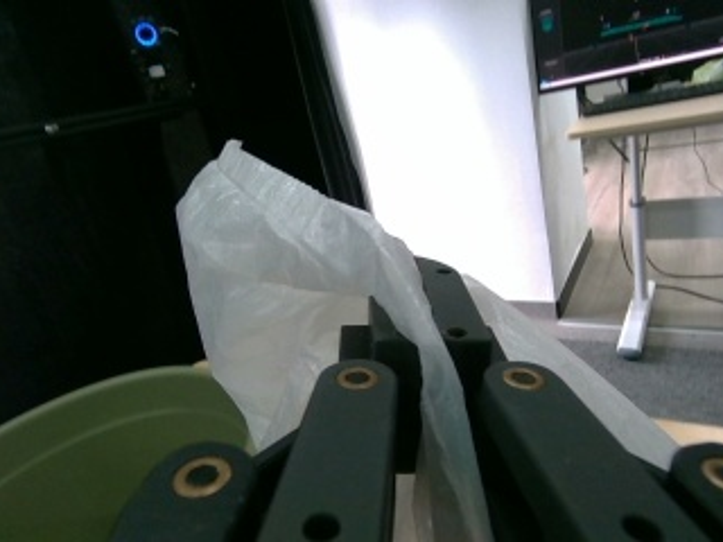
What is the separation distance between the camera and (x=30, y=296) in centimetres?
120.1

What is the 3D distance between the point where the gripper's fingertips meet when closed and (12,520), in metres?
0.345

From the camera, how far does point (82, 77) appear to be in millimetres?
1289

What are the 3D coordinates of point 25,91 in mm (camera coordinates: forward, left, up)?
(1175, 803, 431)

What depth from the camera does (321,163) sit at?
1582mm

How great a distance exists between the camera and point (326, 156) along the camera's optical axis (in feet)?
5.324

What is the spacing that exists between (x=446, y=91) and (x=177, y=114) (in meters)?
0.885

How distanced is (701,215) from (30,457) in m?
1.879

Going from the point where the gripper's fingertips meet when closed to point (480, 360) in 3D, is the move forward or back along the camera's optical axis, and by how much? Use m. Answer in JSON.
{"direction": "back", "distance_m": 0.030}

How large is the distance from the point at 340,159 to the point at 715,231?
129.1 cm

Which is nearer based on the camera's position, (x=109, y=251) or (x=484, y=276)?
(x=109, y=251)

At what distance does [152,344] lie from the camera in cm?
146.6

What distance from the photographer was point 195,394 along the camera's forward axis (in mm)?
334

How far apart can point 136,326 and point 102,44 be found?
78.6 cm

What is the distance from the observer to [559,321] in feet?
5.916

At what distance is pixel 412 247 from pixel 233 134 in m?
0.819

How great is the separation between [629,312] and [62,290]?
177.0 cm

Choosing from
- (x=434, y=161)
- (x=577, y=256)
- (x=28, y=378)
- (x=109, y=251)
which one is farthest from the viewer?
(x=577, y=256)

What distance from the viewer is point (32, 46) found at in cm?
118.9

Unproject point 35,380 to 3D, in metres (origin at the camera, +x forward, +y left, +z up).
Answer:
(1.204, 0.799, -0.268)

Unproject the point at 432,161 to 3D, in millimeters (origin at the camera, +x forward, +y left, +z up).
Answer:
(1817, -264, 406)

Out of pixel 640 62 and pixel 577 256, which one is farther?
pixel 577 256

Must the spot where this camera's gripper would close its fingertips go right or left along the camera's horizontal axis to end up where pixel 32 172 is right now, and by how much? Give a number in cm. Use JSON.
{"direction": "left", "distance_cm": 81.8}

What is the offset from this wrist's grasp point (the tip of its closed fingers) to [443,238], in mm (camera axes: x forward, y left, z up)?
(1819, -315, 136)

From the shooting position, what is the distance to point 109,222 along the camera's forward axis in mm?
1367

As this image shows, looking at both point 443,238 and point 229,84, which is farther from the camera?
point 443,238

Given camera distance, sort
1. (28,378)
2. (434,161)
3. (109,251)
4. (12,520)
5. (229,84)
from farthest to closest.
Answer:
(434,161), (229,84), (109,251), (28,378), (12,520)
